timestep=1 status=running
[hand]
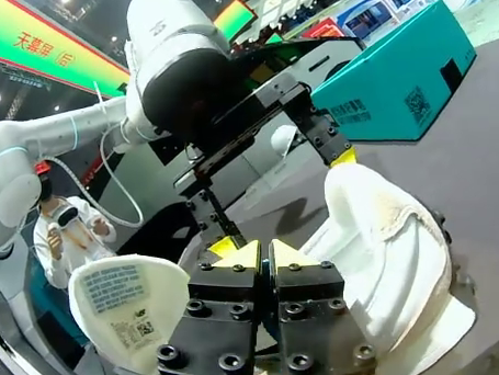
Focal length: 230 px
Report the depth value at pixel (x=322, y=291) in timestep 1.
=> approximately 77mm
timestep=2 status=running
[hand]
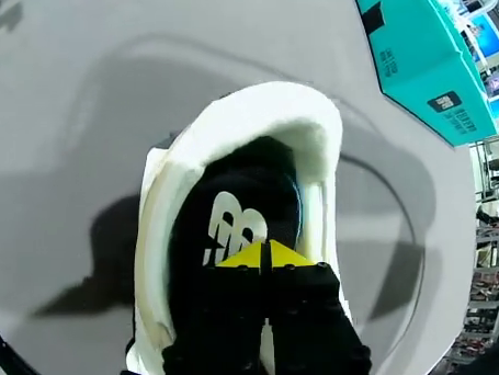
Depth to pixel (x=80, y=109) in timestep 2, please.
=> approximately 132mm
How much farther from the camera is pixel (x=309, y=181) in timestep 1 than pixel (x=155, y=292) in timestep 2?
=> 421mm
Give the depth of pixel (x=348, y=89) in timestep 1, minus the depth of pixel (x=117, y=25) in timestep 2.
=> 190mm
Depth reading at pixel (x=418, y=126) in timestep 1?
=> approximately 258mm
